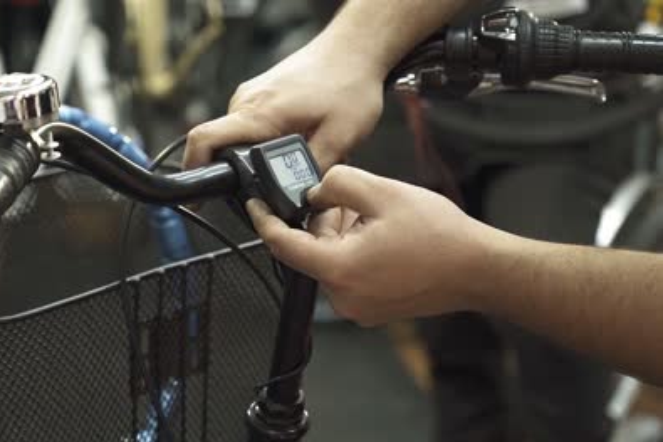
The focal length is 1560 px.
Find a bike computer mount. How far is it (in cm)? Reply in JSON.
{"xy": [277, 175], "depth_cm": 109.3}
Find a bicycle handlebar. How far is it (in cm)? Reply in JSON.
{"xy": [22, 167], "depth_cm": 96.8}
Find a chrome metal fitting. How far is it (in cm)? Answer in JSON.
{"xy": [14, 103], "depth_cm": 98.2}
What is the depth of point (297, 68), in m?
1.289
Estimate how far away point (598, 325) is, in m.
1.117
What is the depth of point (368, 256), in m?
1.083
